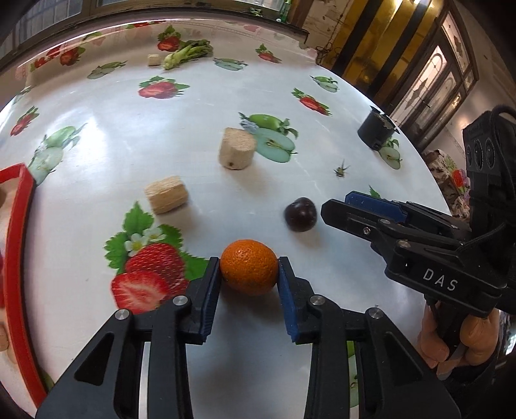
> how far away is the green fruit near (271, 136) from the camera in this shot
22.2 cm from the camera.
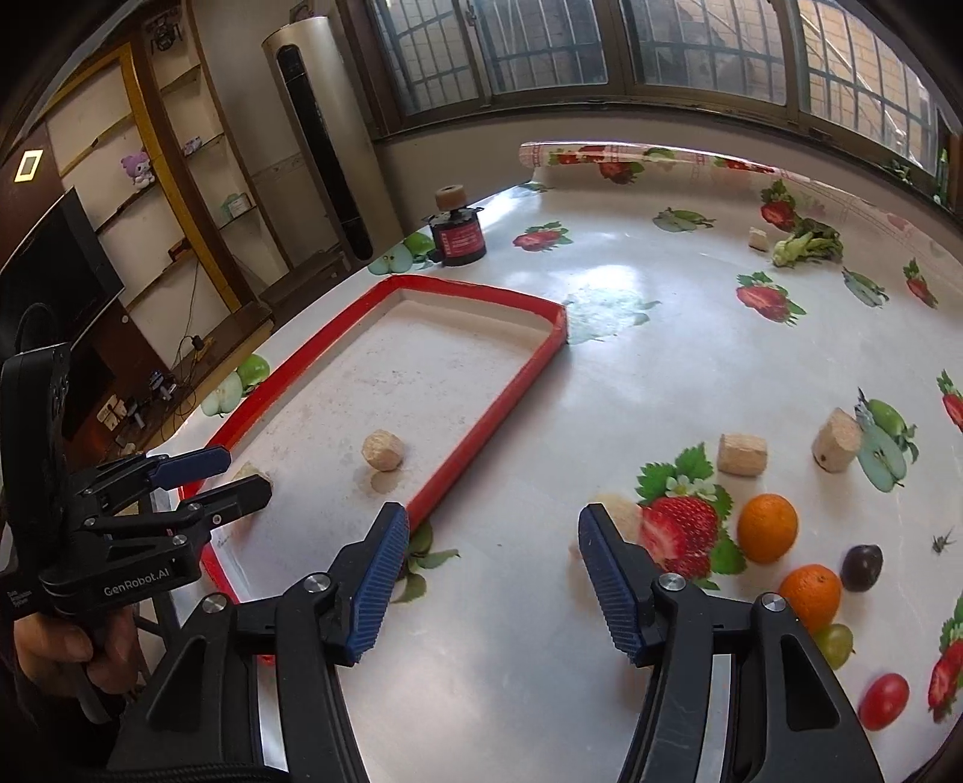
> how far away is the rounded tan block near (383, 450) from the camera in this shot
22.0 cm from the camera.
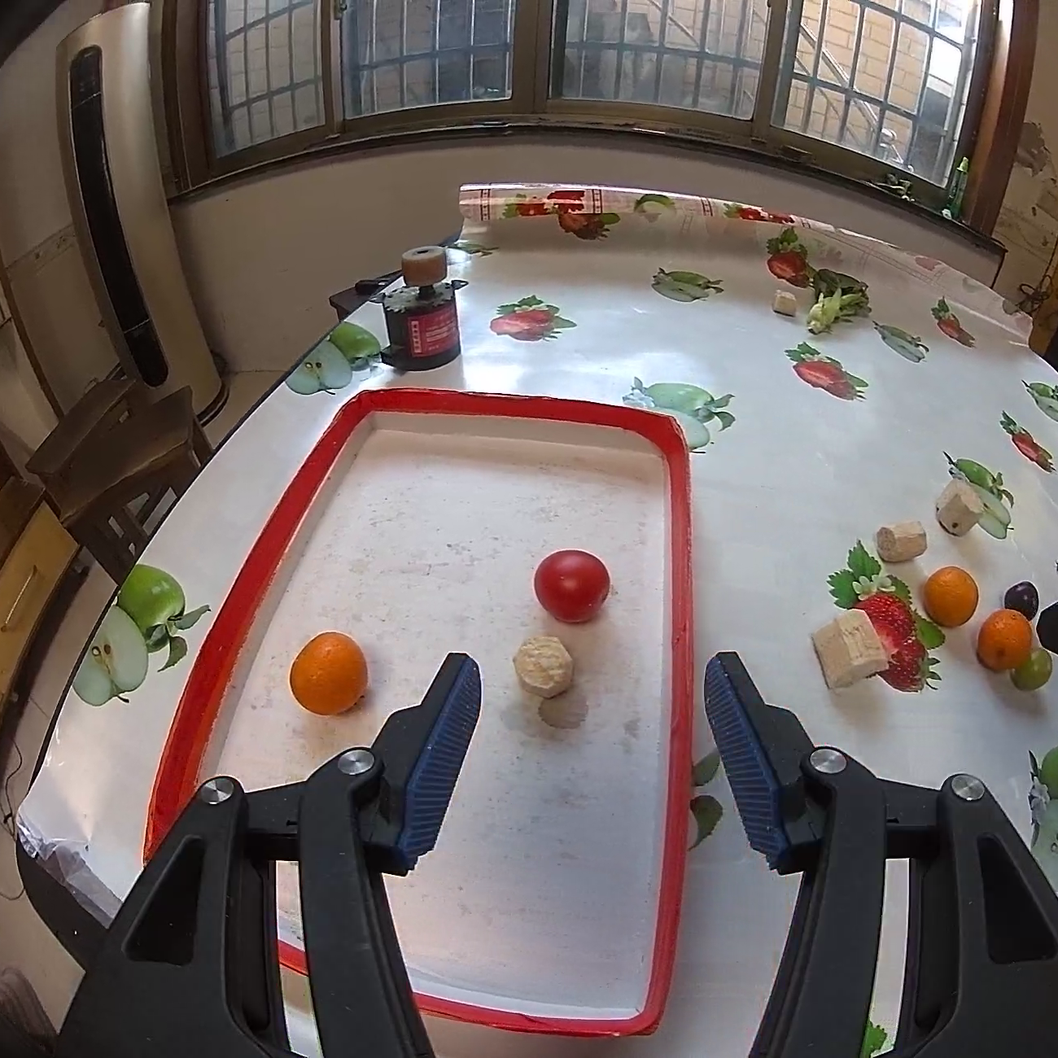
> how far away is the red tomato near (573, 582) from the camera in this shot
21.1 cm from the camera.
